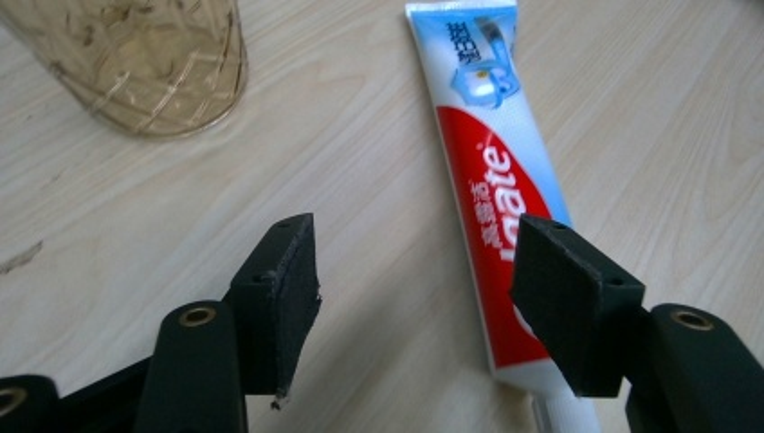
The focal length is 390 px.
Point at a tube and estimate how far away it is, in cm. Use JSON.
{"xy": [505, 184], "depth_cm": 14.1}
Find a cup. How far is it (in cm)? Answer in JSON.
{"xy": [145, 56], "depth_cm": 13.4}
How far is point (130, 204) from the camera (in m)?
0.153
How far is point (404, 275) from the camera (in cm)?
15.5
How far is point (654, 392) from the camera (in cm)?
6.2
